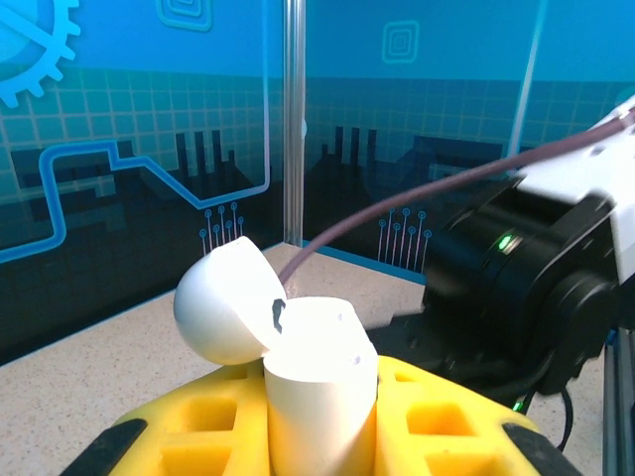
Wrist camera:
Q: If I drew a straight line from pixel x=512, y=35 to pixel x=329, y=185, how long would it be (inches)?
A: My estimate is 19.1 in.
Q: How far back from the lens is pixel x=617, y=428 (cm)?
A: 47.1 cm or so.
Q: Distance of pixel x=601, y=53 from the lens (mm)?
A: I'd estimate 594 mm.
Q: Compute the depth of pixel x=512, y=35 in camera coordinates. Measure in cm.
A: Roughly 65.4 cm.
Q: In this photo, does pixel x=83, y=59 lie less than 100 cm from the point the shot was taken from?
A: yep
